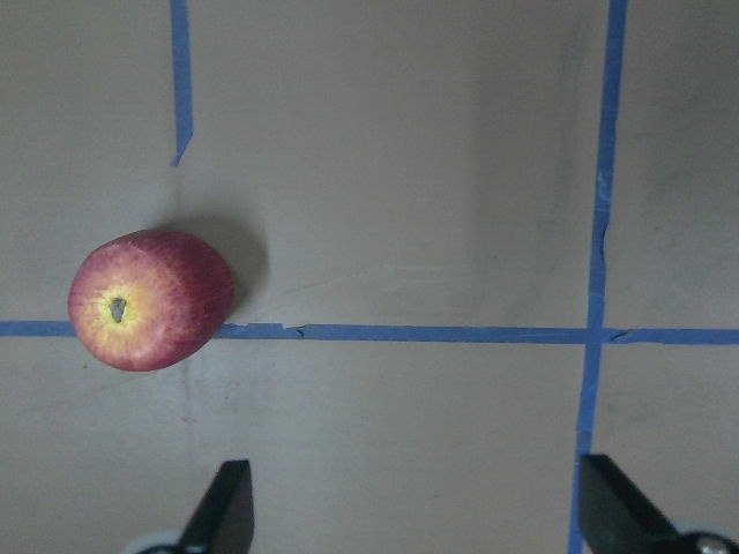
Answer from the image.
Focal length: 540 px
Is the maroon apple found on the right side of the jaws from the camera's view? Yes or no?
No
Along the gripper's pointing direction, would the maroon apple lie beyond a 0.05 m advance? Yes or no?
Yes
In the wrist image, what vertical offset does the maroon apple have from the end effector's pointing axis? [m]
Up by 0.039 m
